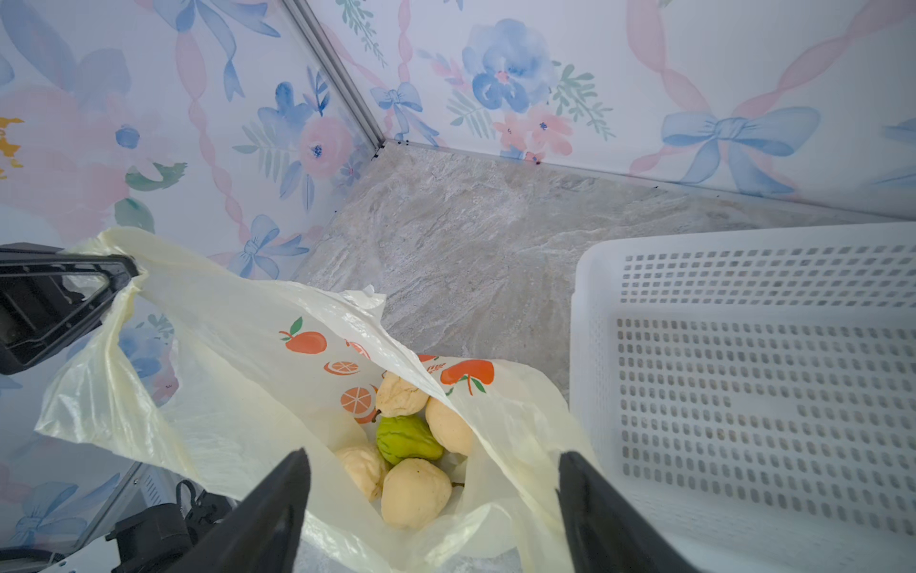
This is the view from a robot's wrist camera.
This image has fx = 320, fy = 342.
**What is the fingertip distance to the white perforated basket at pixel (744, 396)?**
410 mm

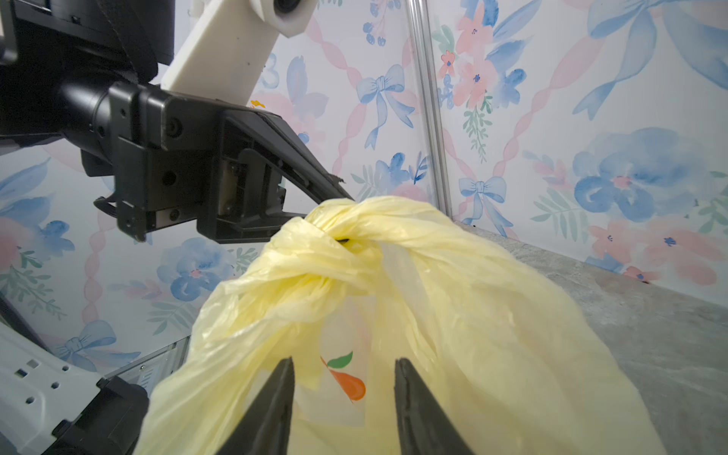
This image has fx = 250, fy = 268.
**What is the fingertip distance to the loose knot at pixel (331, 236)?**
52 mm

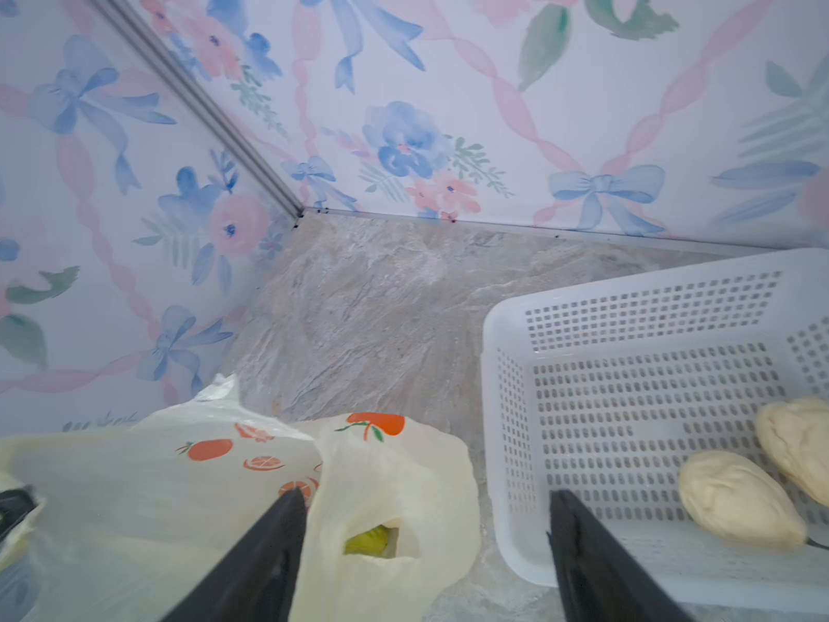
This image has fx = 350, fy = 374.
**What is the fingertip distance to the white perforated plastic basket at pixel (501, 344)?**
341 mm

